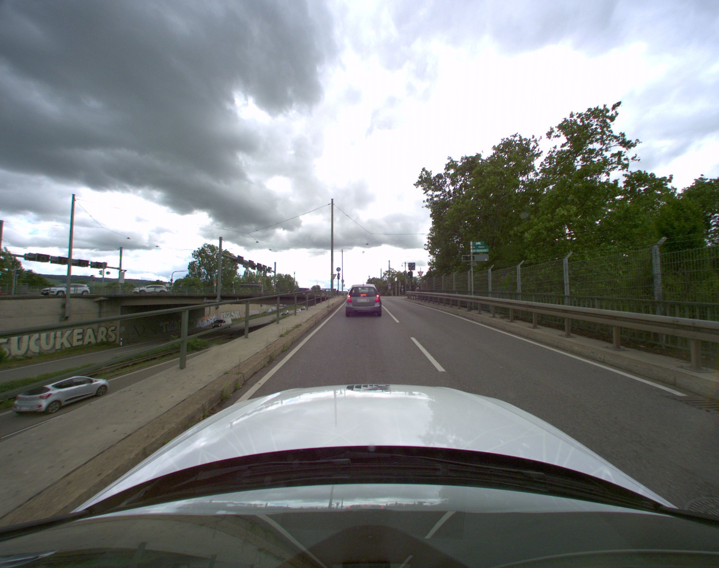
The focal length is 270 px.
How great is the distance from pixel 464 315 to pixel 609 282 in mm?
6088

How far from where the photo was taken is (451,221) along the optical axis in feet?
56.0

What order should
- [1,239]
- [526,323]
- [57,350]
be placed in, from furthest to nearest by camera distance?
[1,239] → [57,350] → [526,323]

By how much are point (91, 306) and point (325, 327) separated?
41126mm

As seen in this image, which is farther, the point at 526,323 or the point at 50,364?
the point at 50,364

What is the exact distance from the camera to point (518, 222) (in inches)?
683

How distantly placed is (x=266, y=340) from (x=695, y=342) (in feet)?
26.1

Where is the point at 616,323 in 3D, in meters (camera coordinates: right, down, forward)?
(5.16, 0.84, 5.50)

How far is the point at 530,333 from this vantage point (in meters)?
7.53

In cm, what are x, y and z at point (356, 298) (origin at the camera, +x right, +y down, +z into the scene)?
(-39, 72, 1248)

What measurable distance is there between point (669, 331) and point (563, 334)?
2.49m

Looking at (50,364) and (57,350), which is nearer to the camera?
(50,364)

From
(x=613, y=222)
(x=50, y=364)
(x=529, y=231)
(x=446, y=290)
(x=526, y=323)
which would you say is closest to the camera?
(x=526, y=323)

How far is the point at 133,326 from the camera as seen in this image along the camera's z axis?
3993cm

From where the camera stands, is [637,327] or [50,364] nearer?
[637,327]

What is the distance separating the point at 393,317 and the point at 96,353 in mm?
37556

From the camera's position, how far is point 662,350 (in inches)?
206

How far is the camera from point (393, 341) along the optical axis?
7.04 meters

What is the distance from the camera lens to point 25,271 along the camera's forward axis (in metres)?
35.9

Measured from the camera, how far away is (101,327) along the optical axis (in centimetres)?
3523

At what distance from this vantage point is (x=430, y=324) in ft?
33.1

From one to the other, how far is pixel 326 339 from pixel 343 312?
7488 mm

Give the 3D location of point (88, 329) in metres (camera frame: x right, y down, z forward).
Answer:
(-34.40, 5.75, 33.49)
